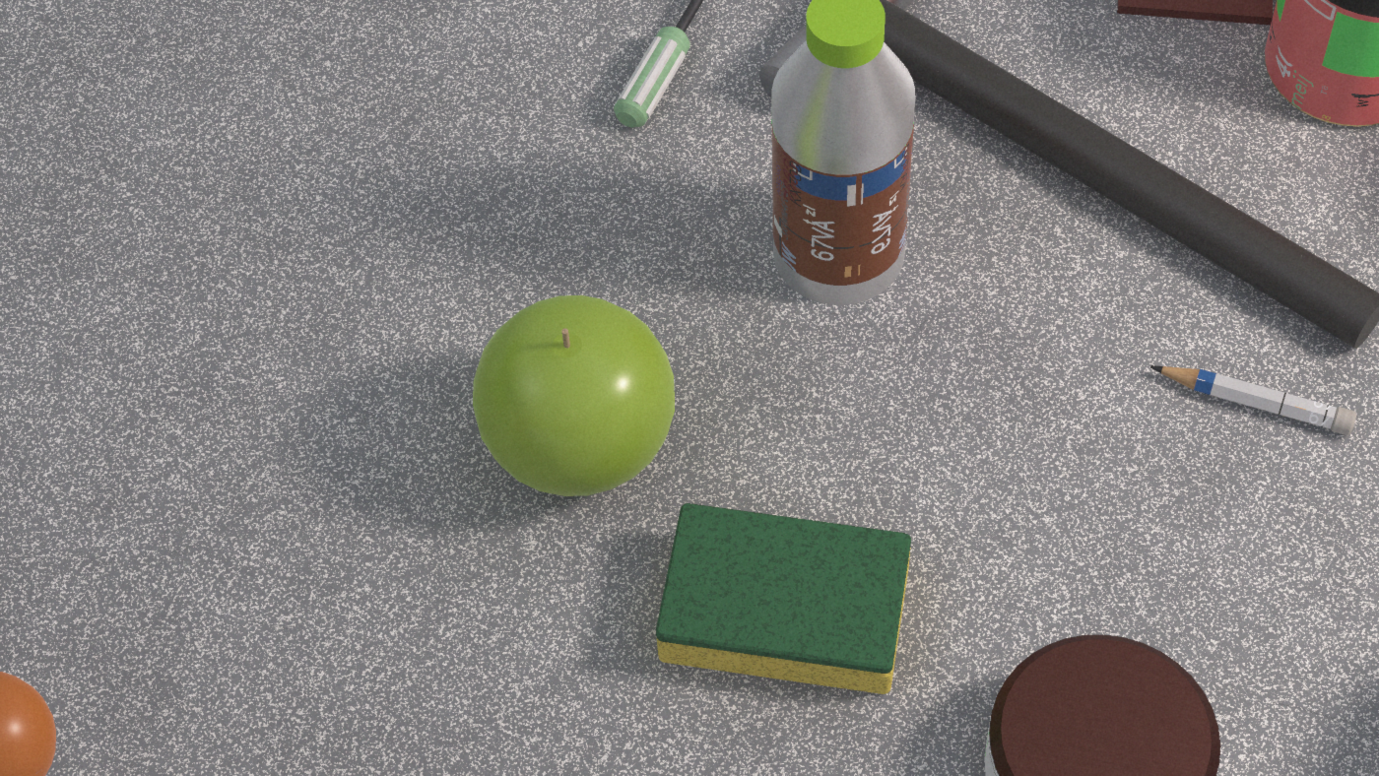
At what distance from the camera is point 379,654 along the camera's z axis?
989mm

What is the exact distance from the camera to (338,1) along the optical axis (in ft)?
3.84

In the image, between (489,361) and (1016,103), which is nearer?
(489,361)

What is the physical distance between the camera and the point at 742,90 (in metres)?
1.13

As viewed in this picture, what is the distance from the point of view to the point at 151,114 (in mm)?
1137

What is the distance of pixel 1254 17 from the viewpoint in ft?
3.74

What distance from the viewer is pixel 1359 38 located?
1057 millimetres

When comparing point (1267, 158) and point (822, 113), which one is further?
point (1267, 158)

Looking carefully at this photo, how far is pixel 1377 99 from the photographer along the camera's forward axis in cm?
109.0

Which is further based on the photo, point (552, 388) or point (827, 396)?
point (827, 396)

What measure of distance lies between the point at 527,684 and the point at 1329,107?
1.430ft

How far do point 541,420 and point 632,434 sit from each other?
3.7 cm

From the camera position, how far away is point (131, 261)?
109.4 cm

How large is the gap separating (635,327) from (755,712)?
15.8 centimetres

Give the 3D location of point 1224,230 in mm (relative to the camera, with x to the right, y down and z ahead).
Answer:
(225, -66, 1054)

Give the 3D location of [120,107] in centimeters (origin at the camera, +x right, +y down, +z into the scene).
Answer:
(-25.9, -12.8, 114.0)

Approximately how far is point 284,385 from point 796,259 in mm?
223
